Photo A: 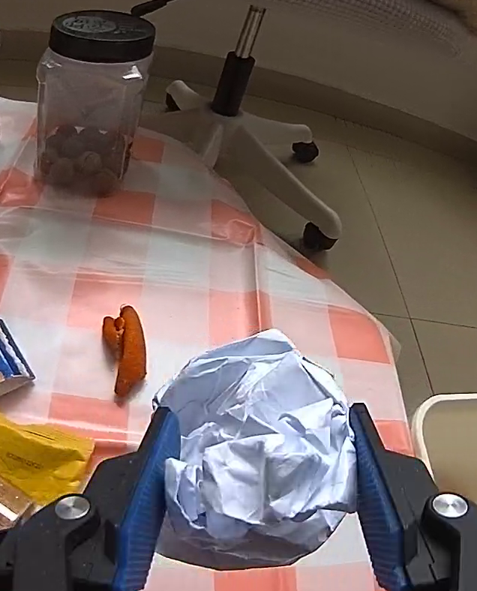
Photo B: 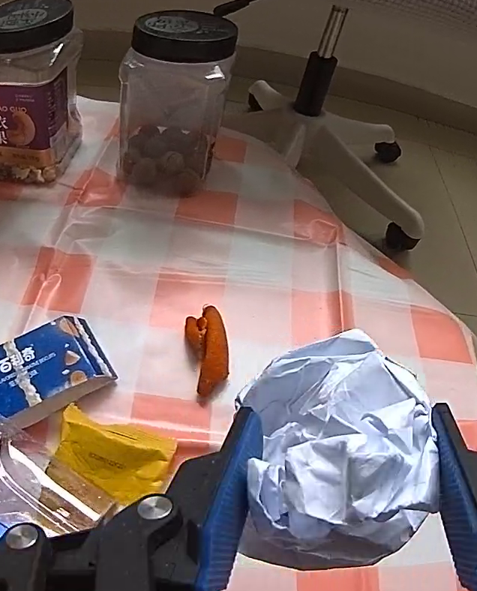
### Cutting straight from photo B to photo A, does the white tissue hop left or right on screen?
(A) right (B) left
B

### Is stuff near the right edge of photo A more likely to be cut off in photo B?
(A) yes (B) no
A

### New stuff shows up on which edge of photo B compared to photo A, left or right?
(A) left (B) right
A

